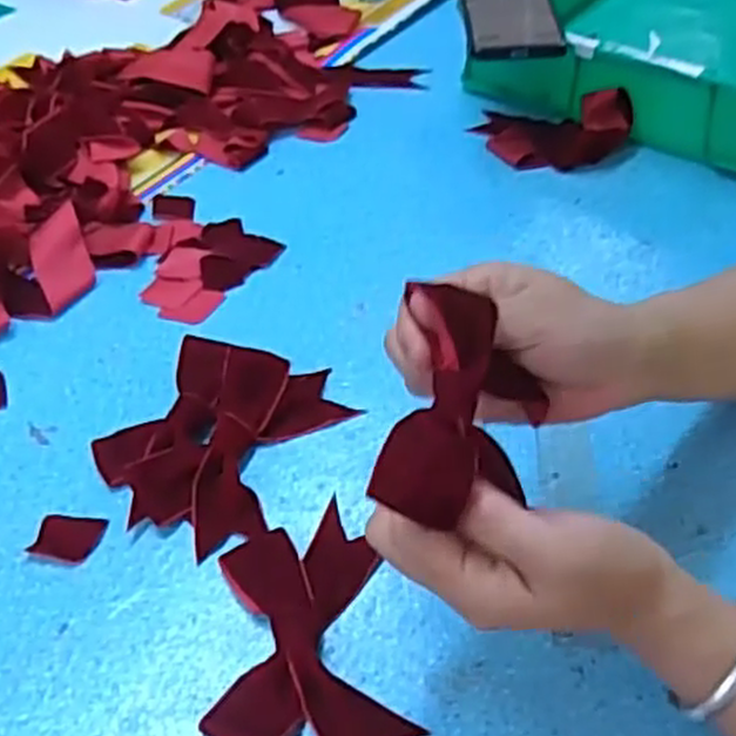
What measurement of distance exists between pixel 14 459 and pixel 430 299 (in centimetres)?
29.4

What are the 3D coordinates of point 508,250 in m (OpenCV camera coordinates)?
(0.105, -0.088, 0.649)

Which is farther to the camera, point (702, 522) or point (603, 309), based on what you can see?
point (702, 522)

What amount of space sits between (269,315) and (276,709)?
28.4cm

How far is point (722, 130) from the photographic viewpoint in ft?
2.259

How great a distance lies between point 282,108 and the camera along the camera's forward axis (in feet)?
2.519

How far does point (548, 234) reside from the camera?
66.0 centimetres

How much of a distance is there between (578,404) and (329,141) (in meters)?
0.423

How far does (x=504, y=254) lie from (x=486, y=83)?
0.757 feet

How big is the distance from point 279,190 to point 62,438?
27.9 centimetres

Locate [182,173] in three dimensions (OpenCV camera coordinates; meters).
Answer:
(-0.155, -0.163, 0.729)

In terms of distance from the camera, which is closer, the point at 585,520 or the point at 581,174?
the point at 585,520

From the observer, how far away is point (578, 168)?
724 millimetres

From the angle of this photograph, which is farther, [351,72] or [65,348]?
[351,72]

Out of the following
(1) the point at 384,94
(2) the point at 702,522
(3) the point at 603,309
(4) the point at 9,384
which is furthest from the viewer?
(1) the point at 384,94

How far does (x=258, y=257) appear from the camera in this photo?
25.76 inches

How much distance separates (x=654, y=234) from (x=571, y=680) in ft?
1.210

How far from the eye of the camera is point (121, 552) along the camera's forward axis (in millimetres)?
477

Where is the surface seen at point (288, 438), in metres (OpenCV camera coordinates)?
(-0.049, 0.043, 0.533)

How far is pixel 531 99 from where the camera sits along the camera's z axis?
777 millimetres

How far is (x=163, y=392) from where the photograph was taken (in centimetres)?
55.7

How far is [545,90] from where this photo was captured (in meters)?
0.763

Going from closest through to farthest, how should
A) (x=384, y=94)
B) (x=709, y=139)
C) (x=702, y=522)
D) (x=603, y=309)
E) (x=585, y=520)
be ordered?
1. (x=585, y=520)
2. (x=603, y=309)
3. (x=702, y=522)
4. (x=709, y=139)
5. (x=384, y=94)
